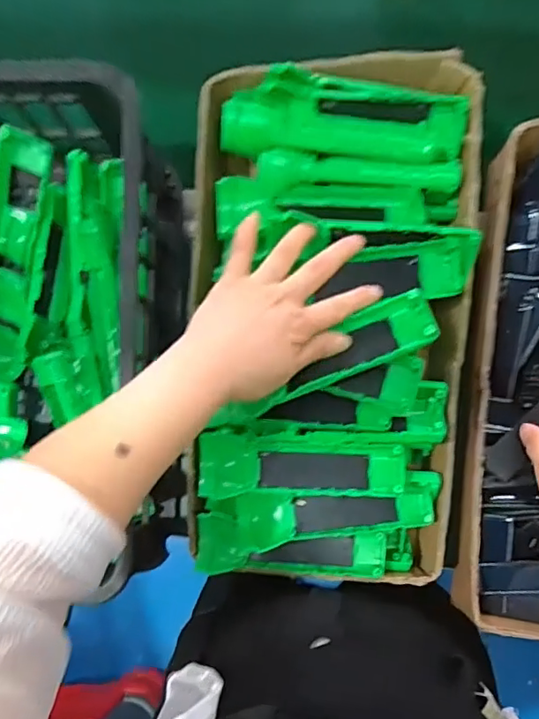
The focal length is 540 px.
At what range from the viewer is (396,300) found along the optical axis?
1.427 feet

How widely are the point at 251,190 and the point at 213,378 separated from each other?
0.191 m

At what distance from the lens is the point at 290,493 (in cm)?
42.3

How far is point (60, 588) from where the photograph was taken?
256 mm

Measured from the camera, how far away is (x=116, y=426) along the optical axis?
1.033 feet

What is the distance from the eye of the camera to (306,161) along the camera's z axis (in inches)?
19.19

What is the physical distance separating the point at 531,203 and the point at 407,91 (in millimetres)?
137

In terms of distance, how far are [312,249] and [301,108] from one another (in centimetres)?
11.7

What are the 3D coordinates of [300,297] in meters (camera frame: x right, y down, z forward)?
(0.022, -0.030, 0.419)

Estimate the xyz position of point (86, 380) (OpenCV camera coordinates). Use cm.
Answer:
(-16.9, 3.5, 51.3)

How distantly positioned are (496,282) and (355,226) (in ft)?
0.423

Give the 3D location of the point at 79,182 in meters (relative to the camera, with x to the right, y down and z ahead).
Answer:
(-0.170, -0.136, 0.555)

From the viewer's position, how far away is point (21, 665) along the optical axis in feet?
0.700

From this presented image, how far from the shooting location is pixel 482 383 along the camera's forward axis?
1.538ft

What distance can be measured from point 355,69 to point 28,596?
45.8 centimetres

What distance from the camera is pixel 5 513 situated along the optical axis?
0.263 metres

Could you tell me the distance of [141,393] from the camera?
0.334 metres
